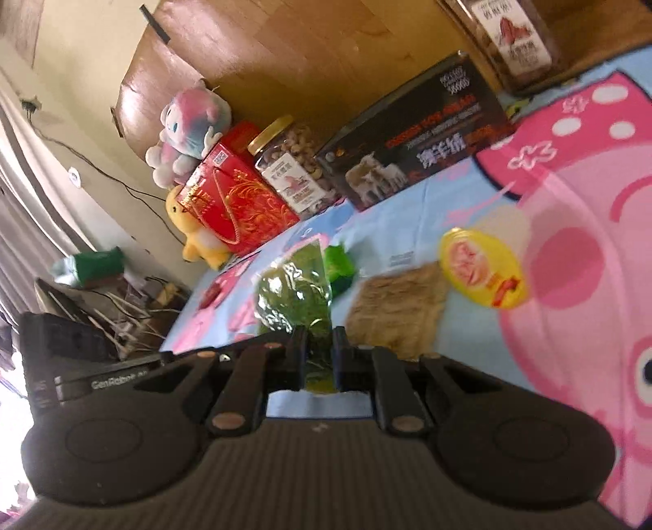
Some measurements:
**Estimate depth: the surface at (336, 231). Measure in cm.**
34.9

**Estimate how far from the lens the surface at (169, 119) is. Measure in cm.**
48.2

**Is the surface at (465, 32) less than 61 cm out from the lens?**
Yes.

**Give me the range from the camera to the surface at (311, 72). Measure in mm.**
435

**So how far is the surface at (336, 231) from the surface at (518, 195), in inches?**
8.5

